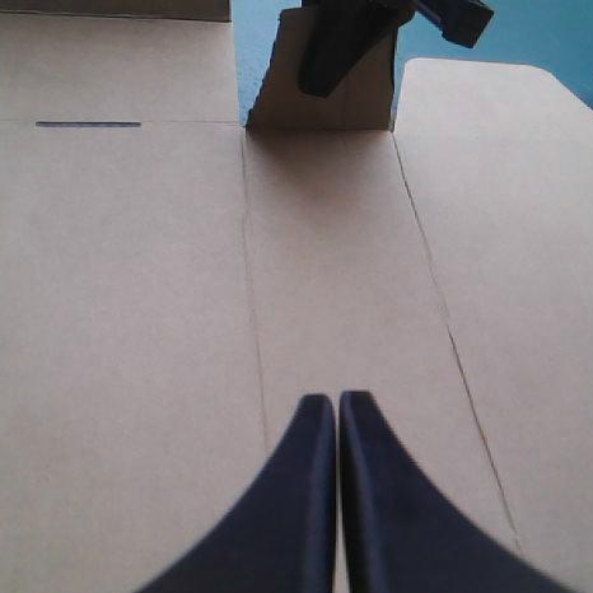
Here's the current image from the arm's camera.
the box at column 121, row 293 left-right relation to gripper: left
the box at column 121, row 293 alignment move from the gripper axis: left by 11.2 cm, then down by 5.7 cm
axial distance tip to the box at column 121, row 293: 21.2 cm
